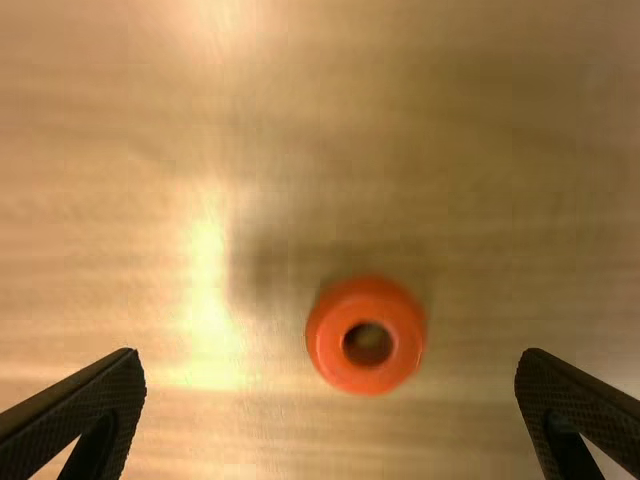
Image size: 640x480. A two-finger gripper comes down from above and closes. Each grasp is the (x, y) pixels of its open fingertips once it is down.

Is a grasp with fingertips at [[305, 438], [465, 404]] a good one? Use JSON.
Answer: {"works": false, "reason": "misses"}

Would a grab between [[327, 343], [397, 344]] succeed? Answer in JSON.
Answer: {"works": false, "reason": "too_narrow"}

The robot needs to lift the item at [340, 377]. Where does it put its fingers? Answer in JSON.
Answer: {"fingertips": [[279, 341], [447, 305]]}

